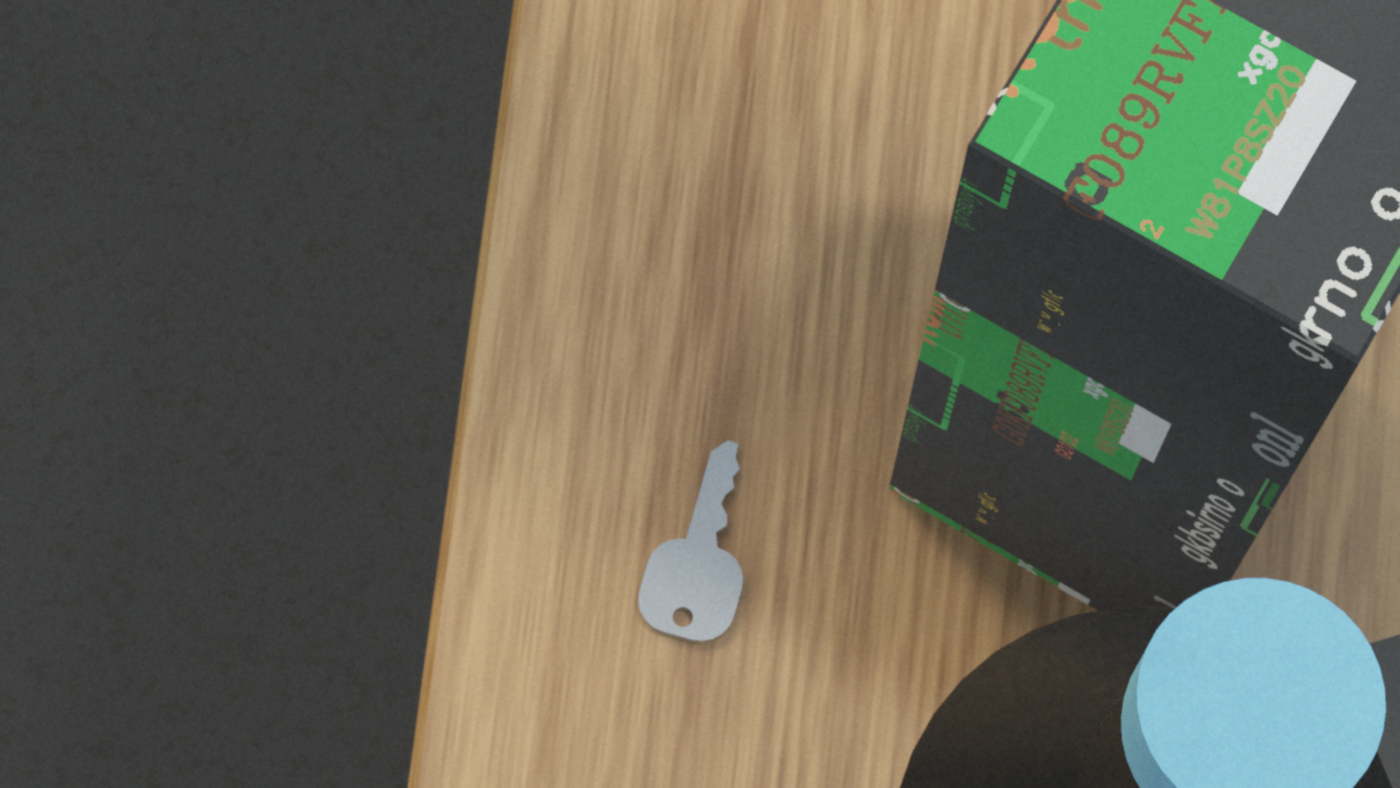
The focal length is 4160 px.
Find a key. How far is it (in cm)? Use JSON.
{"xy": [697, 565], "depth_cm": 81.1}
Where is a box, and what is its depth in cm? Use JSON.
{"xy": [1157, 285], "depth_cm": 63.0}
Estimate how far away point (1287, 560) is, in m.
0.816
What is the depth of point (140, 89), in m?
1.516
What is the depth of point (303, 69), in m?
1.519
